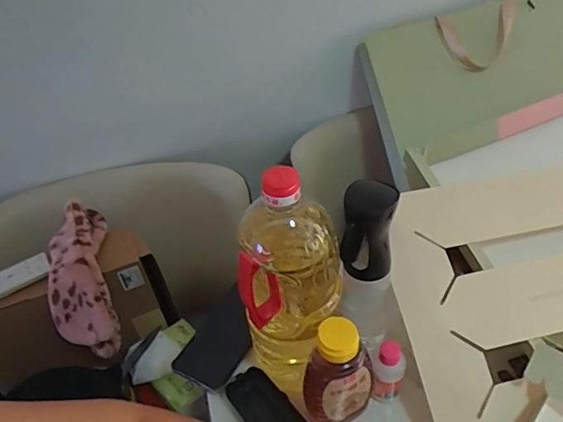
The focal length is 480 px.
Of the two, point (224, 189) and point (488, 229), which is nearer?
point (488, 229)

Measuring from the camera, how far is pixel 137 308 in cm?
75.0

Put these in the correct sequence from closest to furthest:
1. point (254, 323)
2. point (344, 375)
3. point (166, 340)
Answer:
point (344, 375) → point (254, 323) → point (166, 340)

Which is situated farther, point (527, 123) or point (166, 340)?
point (166, 340)

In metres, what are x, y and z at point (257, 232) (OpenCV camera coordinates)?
(-0.025, 0.024, 0.515)

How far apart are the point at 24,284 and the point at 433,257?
0.550 m

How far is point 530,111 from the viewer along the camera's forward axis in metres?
0.683

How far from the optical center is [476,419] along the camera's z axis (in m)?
0.495

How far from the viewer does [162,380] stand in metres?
0.700

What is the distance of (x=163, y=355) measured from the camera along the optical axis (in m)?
0.738

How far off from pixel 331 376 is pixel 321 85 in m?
0.507

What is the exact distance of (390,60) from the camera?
73.4cm

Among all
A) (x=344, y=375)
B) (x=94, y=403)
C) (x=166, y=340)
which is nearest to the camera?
(x=94, y=403)

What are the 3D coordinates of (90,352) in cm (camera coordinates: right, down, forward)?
(-27.1, 20.2, 68.1)

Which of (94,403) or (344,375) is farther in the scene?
(344,375)

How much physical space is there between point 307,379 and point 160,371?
1.011 ft

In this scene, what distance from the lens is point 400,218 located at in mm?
573

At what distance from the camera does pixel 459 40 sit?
77.5 cm

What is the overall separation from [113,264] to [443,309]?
0.454 meters

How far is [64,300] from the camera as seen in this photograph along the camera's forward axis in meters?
0.657

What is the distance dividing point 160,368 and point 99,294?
0.152m

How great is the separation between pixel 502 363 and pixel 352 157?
403mm

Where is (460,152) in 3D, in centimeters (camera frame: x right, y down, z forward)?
(25.3, -8.3, 67.8)
